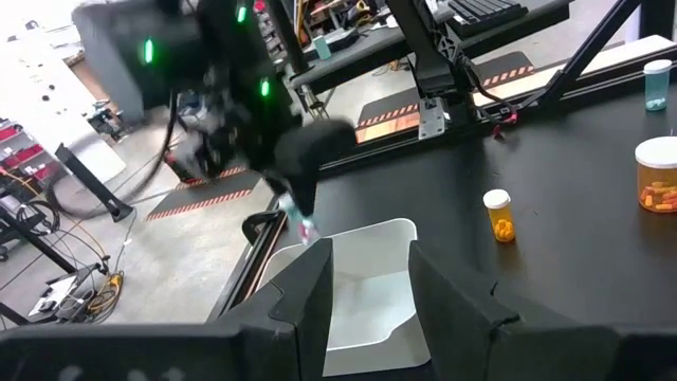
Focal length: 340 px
### Teleop question: on the wrist feed, do I drive up or down to aim at the white bin at (374,343)?
Down.

### The white cap at (497,197) on the left side of the tool? True or false?
False.

### If the end effector travels 300 mm straight along where it's pointed, does it stop short of the white bin at (374,343)? True or false?
False.

### would 610 mm of forward travel leave the gripper short of the white cap at (497,197)
True or false?
False.

